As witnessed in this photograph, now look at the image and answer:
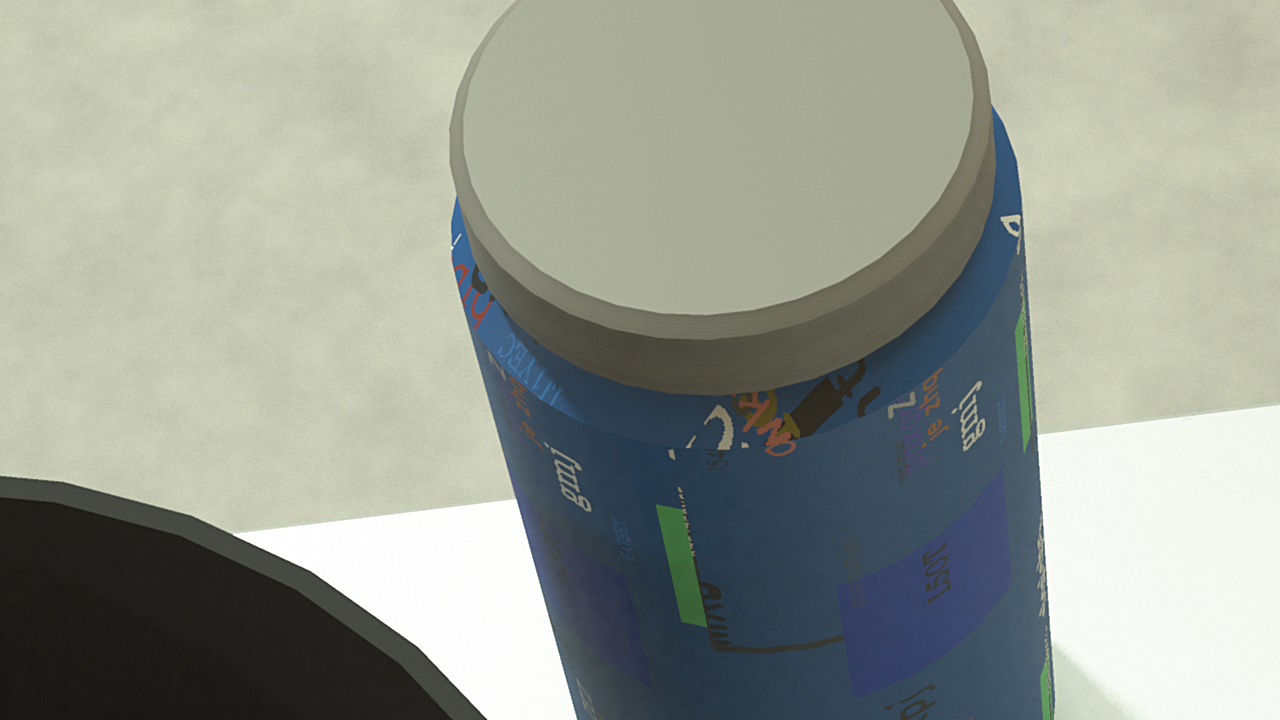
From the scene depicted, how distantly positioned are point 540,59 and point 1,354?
1176mm

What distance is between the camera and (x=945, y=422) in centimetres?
44.5

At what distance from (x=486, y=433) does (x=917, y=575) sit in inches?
42.34

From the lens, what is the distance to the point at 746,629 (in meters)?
0.465

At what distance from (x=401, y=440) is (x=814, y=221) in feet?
3.680

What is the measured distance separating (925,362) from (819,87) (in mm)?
34

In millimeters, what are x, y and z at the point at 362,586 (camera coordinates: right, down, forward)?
(-43, 35, 578)

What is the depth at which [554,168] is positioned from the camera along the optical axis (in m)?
0.434

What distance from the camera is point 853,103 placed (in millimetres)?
434

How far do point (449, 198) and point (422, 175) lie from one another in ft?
0.060

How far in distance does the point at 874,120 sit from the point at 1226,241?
3.721 ft

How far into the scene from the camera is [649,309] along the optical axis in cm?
42.0

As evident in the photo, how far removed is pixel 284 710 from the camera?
0.472 m

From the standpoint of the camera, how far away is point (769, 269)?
42.2 cm

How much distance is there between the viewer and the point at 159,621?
0.468m

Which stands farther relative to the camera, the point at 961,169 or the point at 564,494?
the point at 564,494

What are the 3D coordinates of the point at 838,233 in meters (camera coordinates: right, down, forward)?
(0.022, -0.014, 0.423)

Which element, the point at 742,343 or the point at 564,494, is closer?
the point at 742,343

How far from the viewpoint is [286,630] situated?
452 millimetres

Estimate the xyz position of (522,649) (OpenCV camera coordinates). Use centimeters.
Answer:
(-1.8, 4.4, 56.8)
